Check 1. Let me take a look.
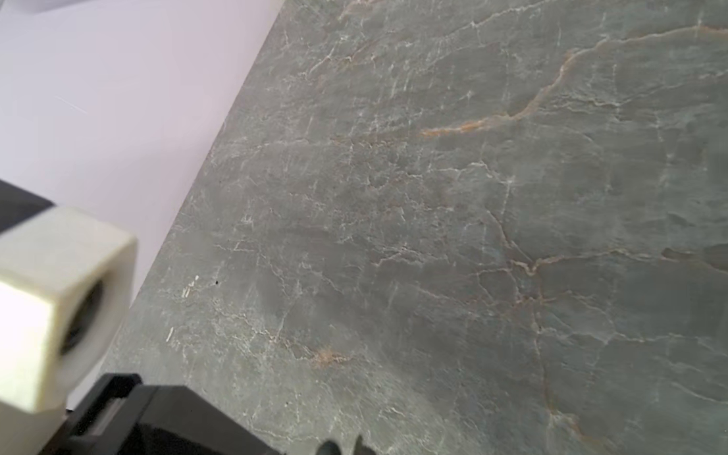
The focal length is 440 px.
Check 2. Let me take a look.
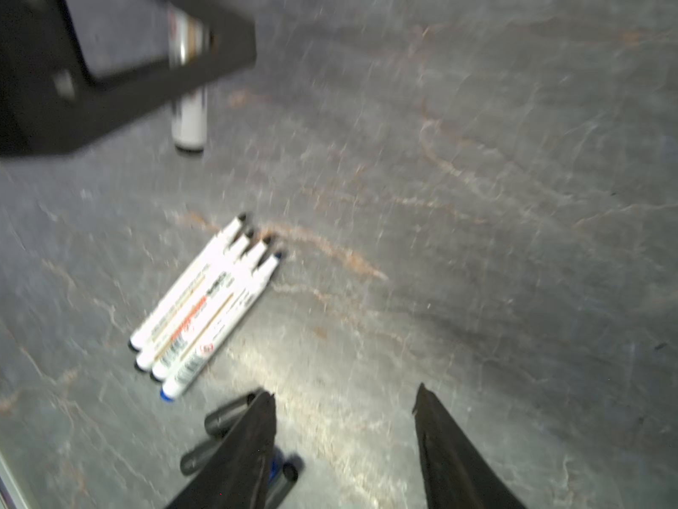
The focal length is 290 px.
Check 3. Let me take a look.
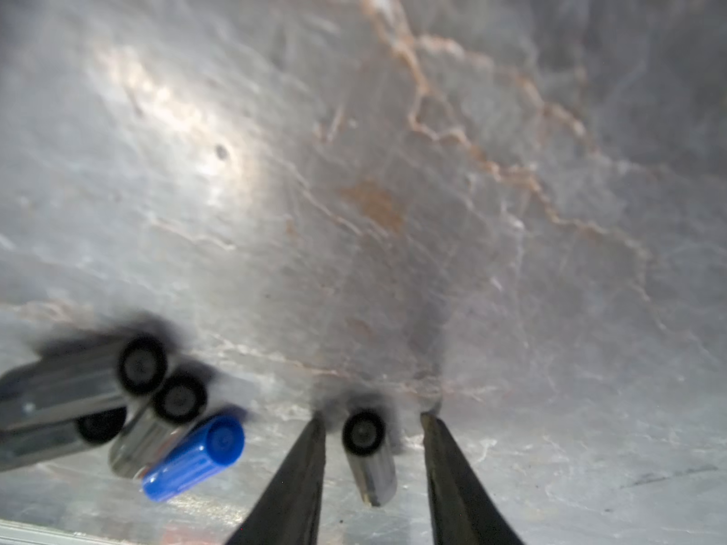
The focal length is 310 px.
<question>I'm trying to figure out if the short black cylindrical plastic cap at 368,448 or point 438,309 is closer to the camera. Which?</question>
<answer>point 438,309</answer>
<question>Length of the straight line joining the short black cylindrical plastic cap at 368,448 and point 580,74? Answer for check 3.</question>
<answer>9 cm</answer>
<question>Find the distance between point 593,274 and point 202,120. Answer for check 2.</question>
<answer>21 cm</answer>
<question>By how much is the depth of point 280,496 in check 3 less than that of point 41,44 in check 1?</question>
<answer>45 cm</answer>
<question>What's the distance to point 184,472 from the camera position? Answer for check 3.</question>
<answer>9 cm</answer>
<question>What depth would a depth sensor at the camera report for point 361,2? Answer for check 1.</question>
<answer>47 cm</answer>
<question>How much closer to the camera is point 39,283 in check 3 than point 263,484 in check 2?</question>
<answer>2 cm</answer>
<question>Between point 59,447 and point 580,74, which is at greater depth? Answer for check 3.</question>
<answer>point 59,447</answer>
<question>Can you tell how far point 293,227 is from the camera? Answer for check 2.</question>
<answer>21 cm</answer>
